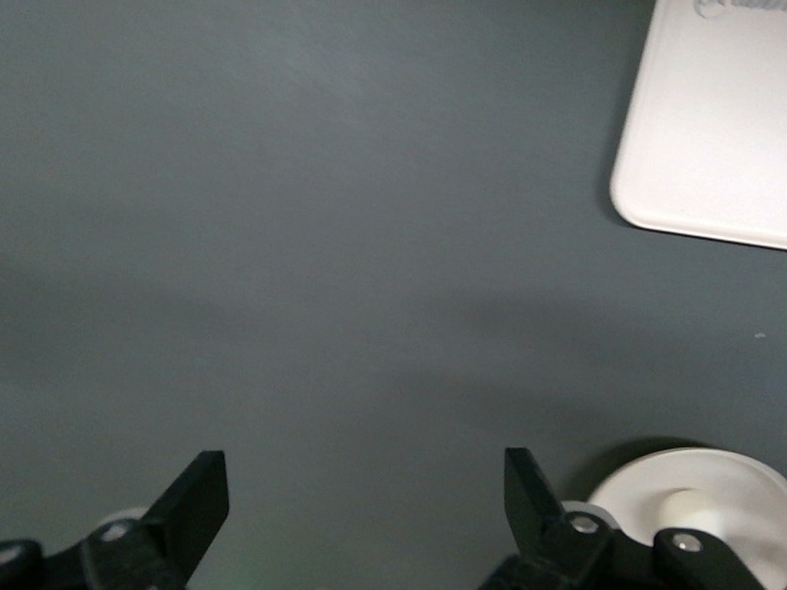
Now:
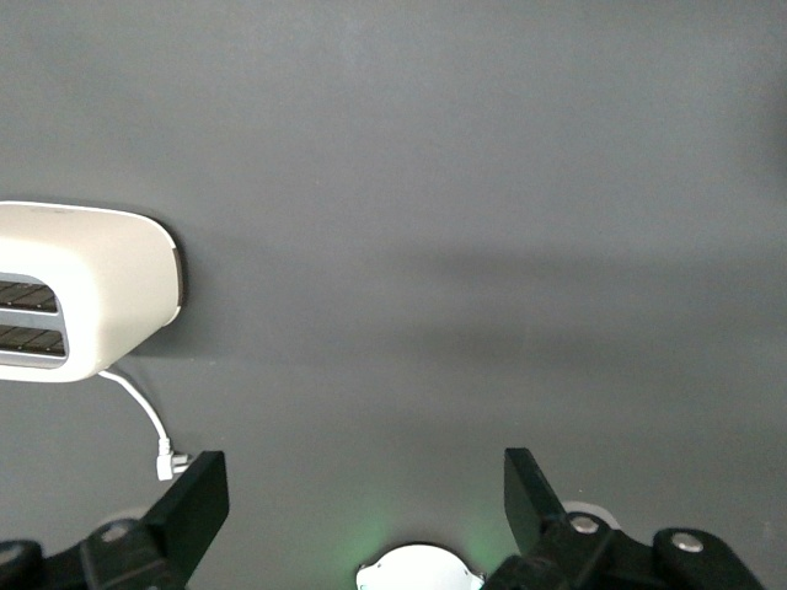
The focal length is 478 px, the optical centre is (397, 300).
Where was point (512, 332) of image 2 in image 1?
[235, 385]
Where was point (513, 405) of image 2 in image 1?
[238, 470]
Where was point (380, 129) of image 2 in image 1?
[89, 126]
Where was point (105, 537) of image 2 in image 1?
on the gripper
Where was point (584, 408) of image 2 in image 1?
[319, 490]
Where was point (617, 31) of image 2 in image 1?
[349, 55]
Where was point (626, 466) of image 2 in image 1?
[369, 568]
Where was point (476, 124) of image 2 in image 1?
[193, 137]
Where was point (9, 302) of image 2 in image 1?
out of view
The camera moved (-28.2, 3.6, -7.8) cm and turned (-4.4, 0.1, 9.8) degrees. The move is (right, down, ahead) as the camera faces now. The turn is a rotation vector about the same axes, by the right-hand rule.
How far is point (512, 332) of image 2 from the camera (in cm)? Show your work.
Match in image 1: (235, 385)
Lens distortion: small
With the camera's turn undone = (235, 385) rotated by (4.4, -0.1, -9.8) degrees = (250, 374)
Shift in x = 250 - 512 = -262 px
Pixels from centre = 250 - 397 = -147 px
Depth = (focal length * move right - pixels from centre * move ahead) / shift = (478 * (-28.2) - (-147) * (-7.8)) / (-262) = (-13479.6 - 1146.6) / (-262) = -14626.2 / (-262) = 55.8 cm
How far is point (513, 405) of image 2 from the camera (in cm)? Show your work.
Match in image 1: (238, 470)
Lens distortion: small
With the camera's turn undone = (238, 470) rotated by (4.4, -0.1, -9.8) degrees = (269, 454)
Shift in x = 269 - 513 = -244 px
Pixels from centre = 269 - 397 = -128 px
Depth = (focal length * move right - pixels from centre * move ahead) / shift = (478 * (-28.2) - (-128) * (-7.8)) / (-244) = (-13479.6 - 998.4) / (-244) = -14478 / (-244) = 59.3 cm
